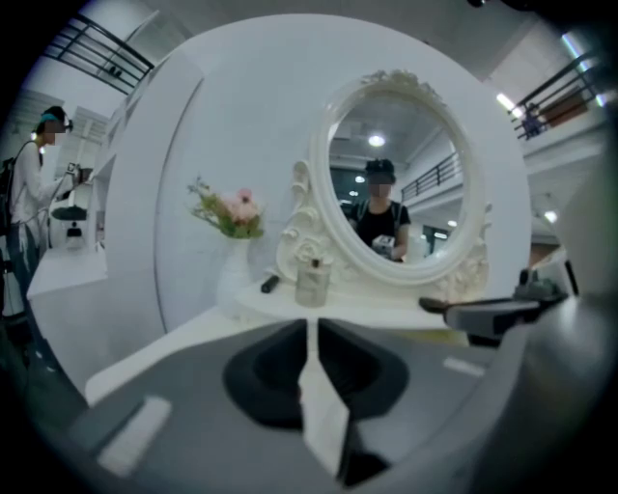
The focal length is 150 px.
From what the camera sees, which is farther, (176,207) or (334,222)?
(176,207)

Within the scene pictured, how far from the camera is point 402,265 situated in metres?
0.330

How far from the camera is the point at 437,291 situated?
316 millimetres

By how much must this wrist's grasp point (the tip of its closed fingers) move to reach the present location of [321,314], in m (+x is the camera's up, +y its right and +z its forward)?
(-0.072, 0.013, 0.149)

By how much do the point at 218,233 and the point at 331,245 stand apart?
1.225 feet

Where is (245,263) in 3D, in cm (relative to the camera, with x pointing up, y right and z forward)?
(-4.1, -15.8, 34.3)

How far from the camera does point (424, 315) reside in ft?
0.845

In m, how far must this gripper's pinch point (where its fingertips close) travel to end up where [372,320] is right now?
0.193

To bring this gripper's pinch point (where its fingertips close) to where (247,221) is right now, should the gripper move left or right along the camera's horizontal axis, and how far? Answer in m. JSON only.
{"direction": "left", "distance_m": 0.156}

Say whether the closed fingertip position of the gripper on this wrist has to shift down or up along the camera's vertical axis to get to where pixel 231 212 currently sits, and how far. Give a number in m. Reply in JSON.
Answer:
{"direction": "up", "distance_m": 0.131}

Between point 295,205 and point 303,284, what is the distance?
20.2 cm

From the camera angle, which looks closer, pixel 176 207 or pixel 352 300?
pixel 352 300

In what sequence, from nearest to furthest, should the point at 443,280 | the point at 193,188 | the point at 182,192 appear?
the point at 193,188 < the point at 443,280 < the point at 182,192

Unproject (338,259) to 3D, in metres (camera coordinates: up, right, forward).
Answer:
(-0.029, 0.071, 0.354)

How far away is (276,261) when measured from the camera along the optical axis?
1.208 ft

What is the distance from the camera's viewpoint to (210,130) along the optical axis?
43.3 centimetres

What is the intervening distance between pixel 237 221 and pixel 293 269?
179 mm

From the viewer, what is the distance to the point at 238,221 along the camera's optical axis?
31.2 centimetres

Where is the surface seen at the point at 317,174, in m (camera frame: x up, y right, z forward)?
(0.179, 0.018, 0.333)

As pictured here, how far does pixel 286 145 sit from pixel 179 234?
542mm

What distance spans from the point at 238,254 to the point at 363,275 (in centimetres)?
31.1

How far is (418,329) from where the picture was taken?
228 millimetres

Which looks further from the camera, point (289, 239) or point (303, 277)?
point (289, 239)

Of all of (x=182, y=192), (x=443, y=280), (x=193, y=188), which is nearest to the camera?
(x=193, y=188)

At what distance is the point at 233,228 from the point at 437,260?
52.8 cm

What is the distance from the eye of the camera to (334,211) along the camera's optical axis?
33.1 cm

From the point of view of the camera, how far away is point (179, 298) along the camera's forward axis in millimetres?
513
